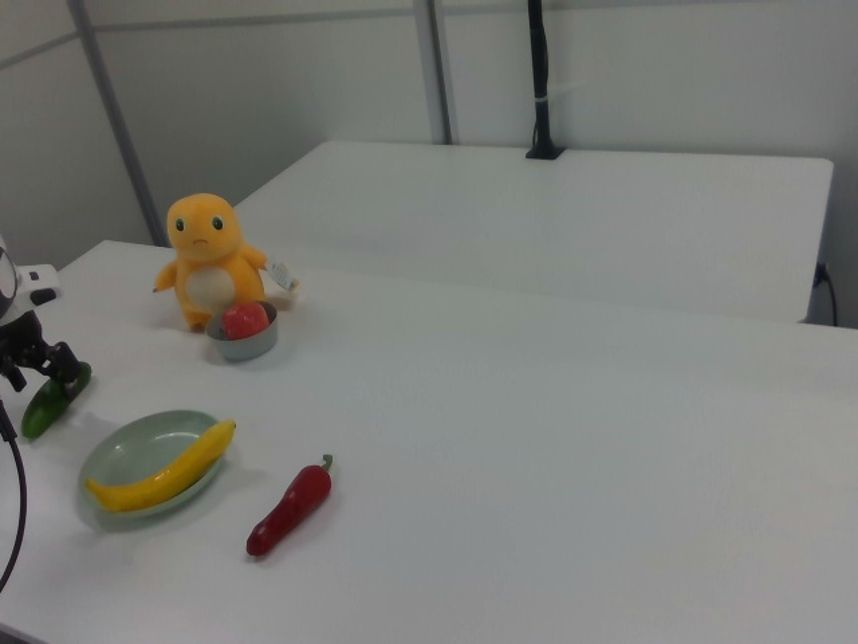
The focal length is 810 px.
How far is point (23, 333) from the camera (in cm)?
115.0
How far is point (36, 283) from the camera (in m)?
1.132
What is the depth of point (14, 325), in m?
1.136
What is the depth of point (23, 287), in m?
1.119
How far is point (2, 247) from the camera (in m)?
1.089
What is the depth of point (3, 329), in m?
1.132
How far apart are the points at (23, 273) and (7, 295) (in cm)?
12.7
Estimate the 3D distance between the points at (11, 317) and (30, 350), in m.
0.078
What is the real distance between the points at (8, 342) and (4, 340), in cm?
0.7
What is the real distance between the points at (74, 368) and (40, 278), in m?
0.149
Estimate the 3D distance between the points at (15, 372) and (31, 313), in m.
0.144
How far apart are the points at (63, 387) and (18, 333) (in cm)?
11.8
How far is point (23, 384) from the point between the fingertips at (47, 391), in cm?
4.3
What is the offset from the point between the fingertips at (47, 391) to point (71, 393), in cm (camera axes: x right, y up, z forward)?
4.8, -0.2, -2.4
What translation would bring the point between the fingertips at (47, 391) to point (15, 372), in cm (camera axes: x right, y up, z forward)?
-4.4, 3.0, -1.1
